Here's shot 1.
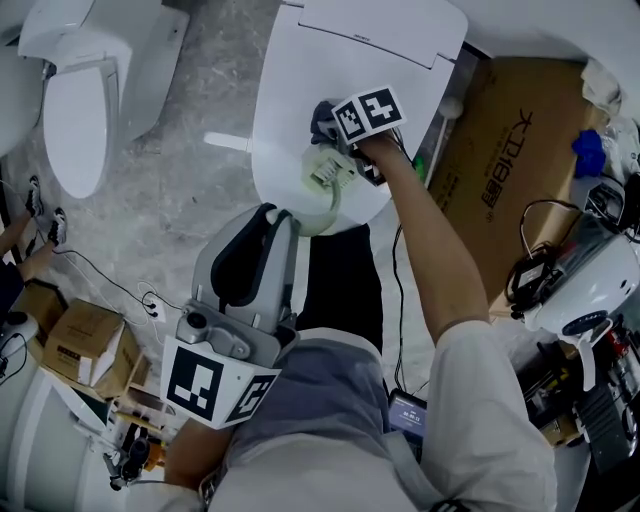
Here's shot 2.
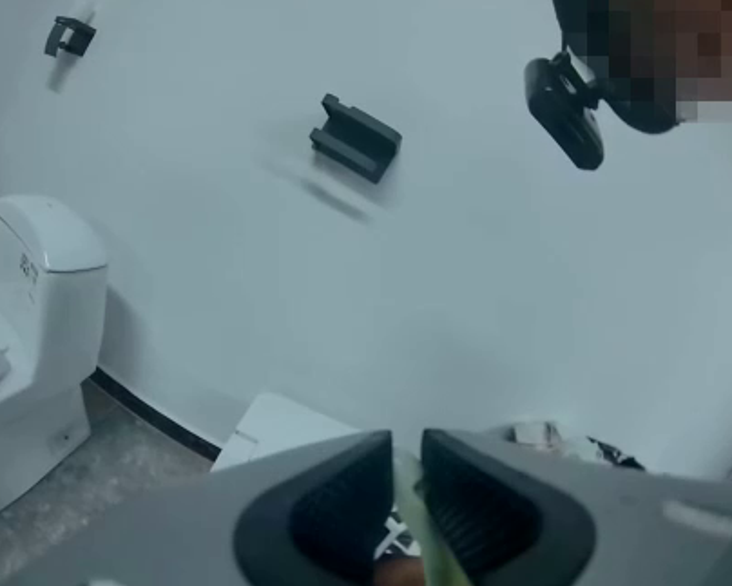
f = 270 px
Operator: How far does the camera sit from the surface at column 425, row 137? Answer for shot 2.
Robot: 55.7 centimetres
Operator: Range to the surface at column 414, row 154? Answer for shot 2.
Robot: 57.0 centimetres
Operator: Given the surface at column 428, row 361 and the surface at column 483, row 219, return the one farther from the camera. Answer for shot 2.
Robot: The surface at column 428, row 361
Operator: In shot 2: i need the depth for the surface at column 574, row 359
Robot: 65.0 centimetres
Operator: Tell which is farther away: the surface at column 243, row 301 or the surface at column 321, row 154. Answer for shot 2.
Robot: The surface at column 243, row 301
